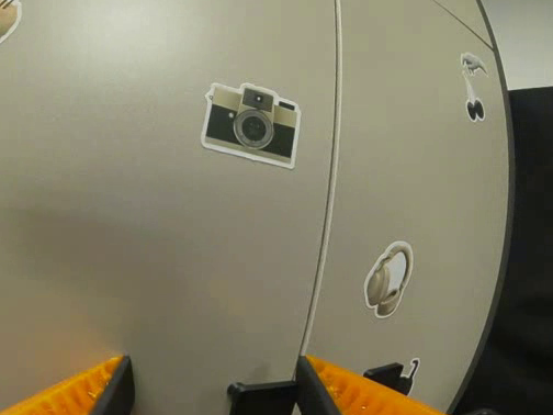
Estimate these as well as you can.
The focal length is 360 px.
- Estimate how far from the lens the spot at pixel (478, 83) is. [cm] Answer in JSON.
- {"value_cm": 28.8}
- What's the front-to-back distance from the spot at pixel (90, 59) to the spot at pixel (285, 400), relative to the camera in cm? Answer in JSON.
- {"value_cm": 2.9}
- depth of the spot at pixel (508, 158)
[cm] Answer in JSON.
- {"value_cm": 31.7}
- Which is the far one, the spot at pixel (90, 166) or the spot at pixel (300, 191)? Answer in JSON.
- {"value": "spot at pixel (300, 191)"}
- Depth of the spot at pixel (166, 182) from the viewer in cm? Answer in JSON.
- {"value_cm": 14.3}
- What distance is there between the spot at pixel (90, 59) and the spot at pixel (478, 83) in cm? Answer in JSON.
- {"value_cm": 33.5}
